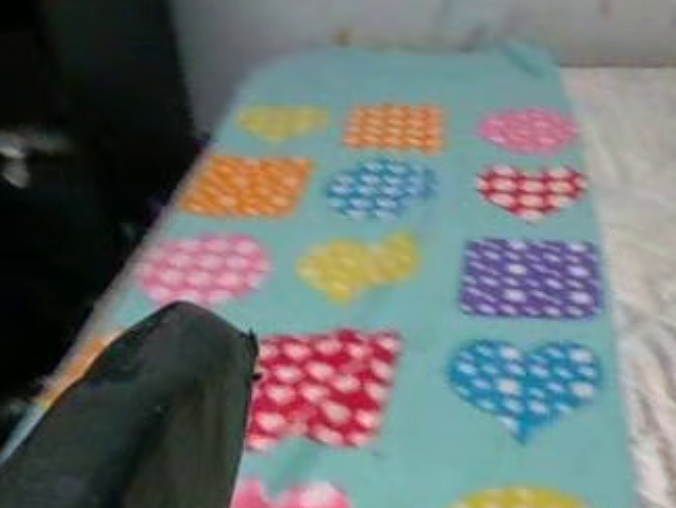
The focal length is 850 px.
the spot at 400,309–the blanket at 421,321 distance - 1.1 inches
the spot at 152,473/the spot at 360,223 farther from lens - The spot at 360,223
farther item, the blanket at 421,321 vs the spot at 662,384 - The blanket at 421,321
